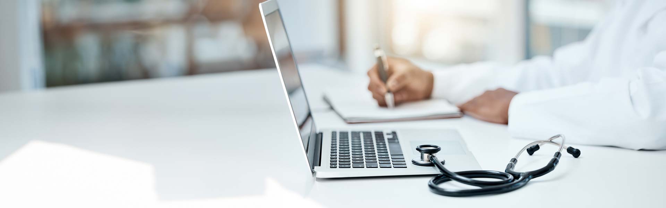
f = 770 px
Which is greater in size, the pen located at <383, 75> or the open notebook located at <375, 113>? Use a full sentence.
The larger object between the pen located at <383, 75> and the open notebook located at <375, 113> turns out to be the open notebook.
